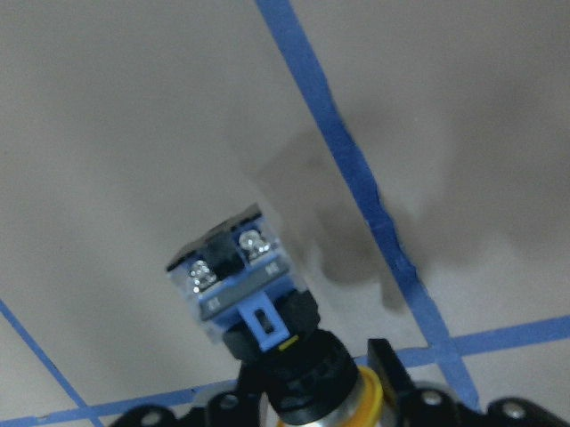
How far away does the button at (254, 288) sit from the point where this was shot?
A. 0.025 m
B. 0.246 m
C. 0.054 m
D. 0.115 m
D.
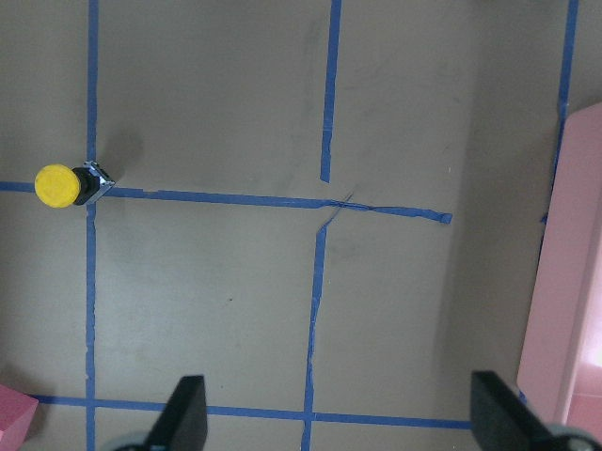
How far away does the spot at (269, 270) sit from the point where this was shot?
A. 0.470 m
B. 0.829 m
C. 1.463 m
A.
